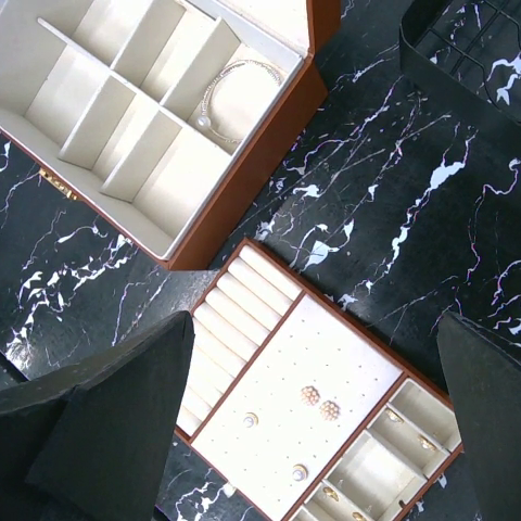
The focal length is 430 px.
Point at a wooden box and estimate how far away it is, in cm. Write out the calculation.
Position in the image: (272, 341)
Edge pixels: (235, 486), (366, 329)
Size in the image = sqrt((366 - 235)^2 + (486 - 329)^2) = 204 px
Physical size ≈ 15.4 cm
Distance = focal length * physical size / size in the image = 430 * 15.4 / 204 = 32.5 cm
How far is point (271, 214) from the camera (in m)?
0.338
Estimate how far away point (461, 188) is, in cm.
31.0
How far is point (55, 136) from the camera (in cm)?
37.0
